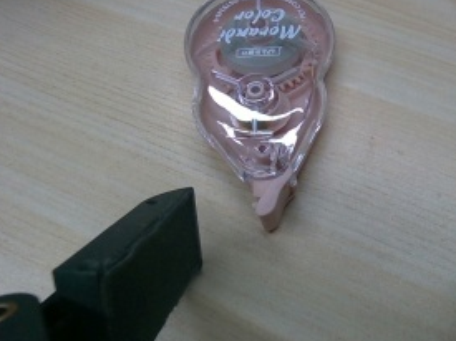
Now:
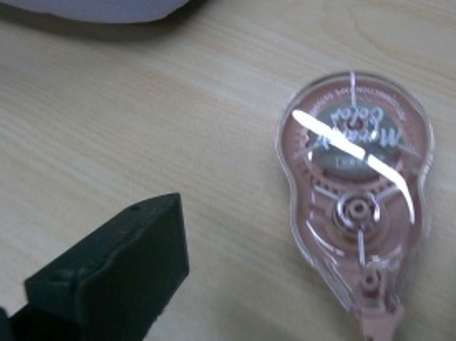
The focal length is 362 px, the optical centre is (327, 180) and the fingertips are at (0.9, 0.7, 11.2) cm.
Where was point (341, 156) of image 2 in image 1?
[241, 48]
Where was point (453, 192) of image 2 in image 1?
[357, 89]
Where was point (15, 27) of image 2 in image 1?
out of view
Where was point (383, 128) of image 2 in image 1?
[283, 25]
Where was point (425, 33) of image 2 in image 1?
out of view
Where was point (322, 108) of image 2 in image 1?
[227, 11]
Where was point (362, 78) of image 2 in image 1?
out of view
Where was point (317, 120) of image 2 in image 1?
[221, 20]
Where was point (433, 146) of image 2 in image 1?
[333, 42]
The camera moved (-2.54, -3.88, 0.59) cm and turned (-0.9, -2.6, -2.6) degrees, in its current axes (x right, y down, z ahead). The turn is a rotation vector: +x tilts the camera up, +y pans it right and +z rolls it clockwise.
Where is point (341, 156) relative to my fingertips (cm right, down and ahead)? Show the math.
In image 1: (241, 48)
Lens distortion: small
Without the rotation = (241, 48) rotated by (0.9, 2.6, 2.6) degrees = (264, 39)
Parallax in y = 39 - 156 = -117 px
Pixels from centre = 39 - 180 = -141 px
Depth = (focal length * move down - pixels from centre * move ahead) / parallax = (362 * (-3.88) - (-141) * 0.59) / (-117) = (-1404.56 - (-83.19)) / (-117) = -1321.37 / (-117) = 11.3 cm
Right of the camera = (x - centre x) * depth / focal length = (341 - 327) * 11.3 / 362 = 0.4 cm
Down from the camera = (y - centre y) * depth / focal length = (156 - 180) * 11.3 / 362 = -0.7 cm
Offset = (right, down, depth) - fingertips = (0.4, -0.7, 11.3) - (0.9, 0.7, 11.2) = (-0.5, -1.4, 0.1) cm
Is that point where the fingertips would close? maybe
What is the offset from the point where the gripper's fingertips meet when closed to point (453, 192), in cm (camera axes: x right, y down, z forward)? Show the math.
In image 1: (357, 89)
Lens distortion: small
Without the rotation = (357, 89) rotated by (0.9, 2.6, 2.6) degrees = (378, 84)
Parallax in y = 84 - 192 = -108 px
Pixels from centre = 84 - 180 = -96 px
Depth = (focal length * move down - pixels from centre * move ahead) / parallax = (362 * (-3.88) - (-96) * 0.59) / (-108) = (-1404.56 - (-56.64)) / (-108) = -1347.92 / (-108) = 12.5 cm
Right of the camera = (x - centre x) * depth / focal length = (453 - 327) * 12.5 / 362 = 4.4 cm
Down from the camera = (y - centre y) * depth / focal length = (192 - 180) * 12.5 / 362 = 0.4 cm
Offset = (right, down, depth) - fingertips = (4.4, 0.4, 12.5) - (0.9, 0.7, 11.2) = (3.5, -0.3, 1.3) cm
Is that point where the fingertips would close? maybe
